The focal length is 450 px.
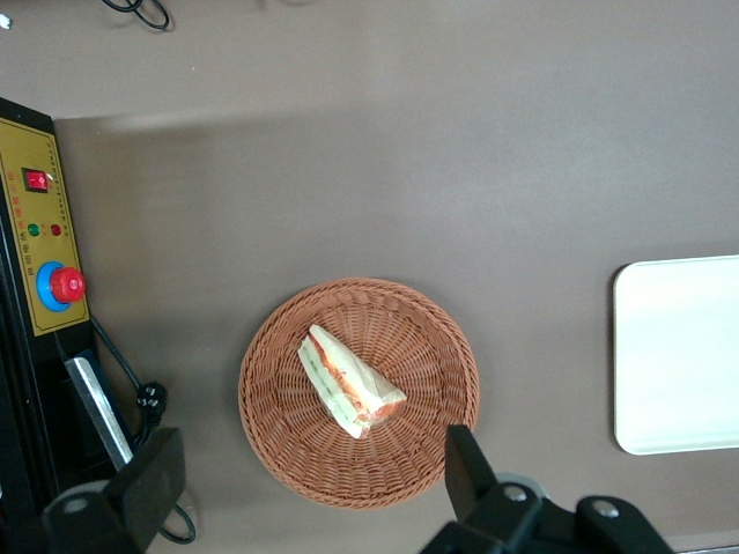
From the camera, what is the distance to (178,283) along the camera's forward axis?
23.11 inches

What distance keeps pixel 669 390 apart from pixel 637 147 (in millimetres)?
328

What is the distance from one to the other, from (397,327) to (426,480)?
195 mm

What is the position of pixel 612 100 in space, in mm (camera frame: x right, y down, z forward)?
(311, -226, 570)

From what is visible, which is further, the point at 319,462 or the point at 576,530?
the point at 319,462

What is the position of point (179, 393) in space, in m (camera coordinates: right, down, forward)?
(-0.254, 0.157, 0.600)

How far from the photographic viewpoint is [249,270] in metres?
0.59

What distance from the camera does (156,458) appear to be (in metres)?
0.12

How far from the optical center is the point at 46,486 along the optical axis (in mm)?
481

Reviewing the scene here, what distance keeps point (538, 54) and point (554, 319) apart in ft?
1.12

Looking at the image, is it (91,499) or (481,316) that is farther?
(481,316)

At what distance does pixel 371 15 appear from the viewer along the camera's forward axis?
560mm

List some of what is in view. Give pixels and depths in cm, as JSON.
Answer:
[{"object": "basket", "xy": [282, 462], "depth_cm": 56.3}]

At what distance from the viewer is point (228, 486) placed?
0.61 meters

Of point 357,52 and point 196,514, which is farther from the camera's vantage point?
point 196,514

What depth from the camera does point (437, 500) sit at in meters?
0.61

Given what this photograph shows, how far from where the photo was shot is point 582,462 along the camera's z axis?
0.61 meters

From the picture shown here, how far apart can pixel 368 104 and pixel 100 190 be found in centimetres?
36.0
